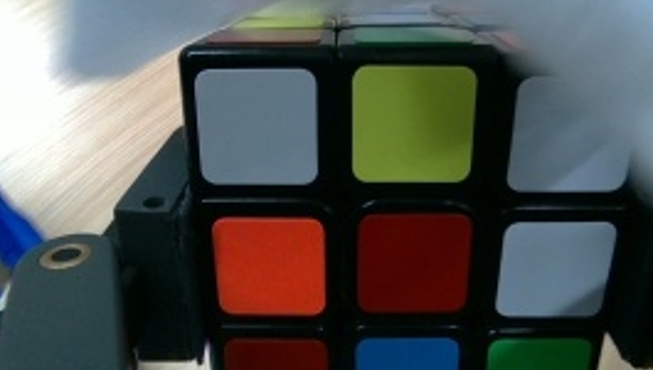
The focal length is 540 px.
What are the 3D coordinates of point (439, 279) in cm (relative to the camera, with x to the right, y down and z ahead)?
(1.6, 1.4, 7.8)

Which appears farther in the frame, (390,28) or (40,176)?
(40,176)

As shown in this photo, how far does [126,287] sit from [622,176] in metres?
0.07

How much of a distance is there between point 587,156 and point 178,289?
0.193 feet

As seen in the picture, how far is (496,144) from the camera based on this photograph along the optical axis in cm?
7.1

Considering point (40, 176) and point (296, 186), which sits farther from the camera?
point (40, 176)

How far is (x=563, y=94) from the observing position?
0.227 ft

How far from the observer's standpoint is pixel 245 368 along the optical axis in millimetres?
84

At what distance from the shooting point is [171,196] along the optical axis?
0.08m

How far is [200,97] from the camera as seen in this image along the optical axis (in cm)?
7.1

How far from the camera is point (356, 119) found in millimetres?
71

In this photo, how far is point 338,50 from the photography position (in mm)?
69

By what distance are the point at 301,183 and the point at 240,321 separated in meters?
0.02

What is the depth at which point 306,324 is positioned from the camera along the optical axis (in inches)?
3.19

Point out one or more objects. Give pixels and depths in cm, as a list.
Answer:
- puzzle cube (407, 240): 7.6 cm

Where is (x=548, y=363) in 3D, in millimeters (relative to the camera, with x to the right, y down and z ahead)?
(33, 27, 82)

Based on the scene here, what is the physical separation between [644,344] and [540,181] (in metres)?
0.03
